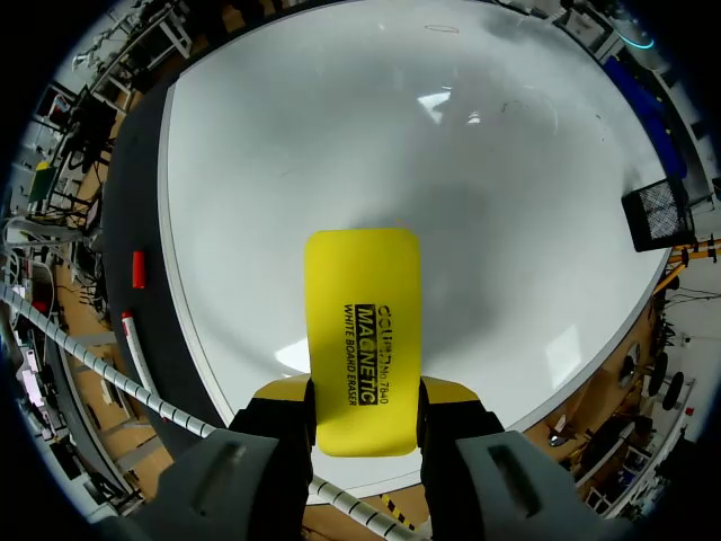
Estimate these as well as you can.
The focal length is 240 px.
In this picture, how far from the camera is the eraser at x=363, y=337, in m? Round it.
0.09 m.
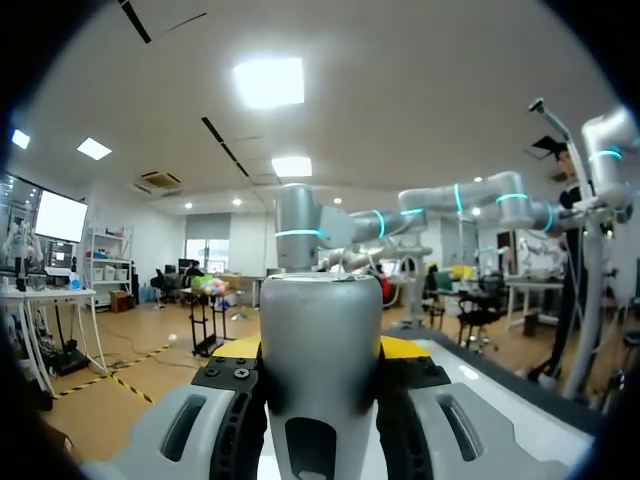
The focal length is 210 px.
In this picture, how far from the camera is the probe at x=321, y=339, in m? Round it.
0.07 m.
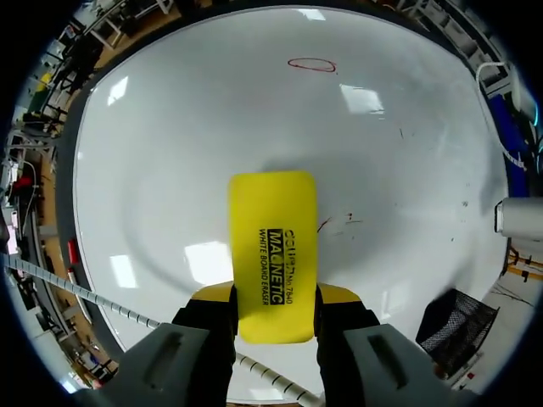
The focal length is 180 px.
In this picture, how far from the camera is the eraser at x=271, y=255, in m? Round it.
0.09 m.
